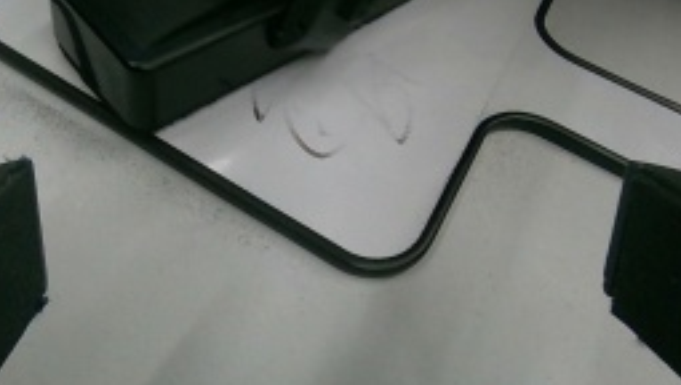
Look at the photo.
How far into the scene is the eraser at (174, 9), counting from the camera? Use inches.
6.0 in

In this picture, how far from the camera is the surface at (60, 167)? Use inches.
6.0 in

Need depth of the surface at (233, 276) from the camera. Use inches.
5.8 in

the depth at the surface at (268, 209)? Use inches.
6.1 in

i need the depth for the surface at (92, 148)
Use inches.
6.2 in

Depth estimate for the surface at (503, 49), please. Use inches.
8.5 in

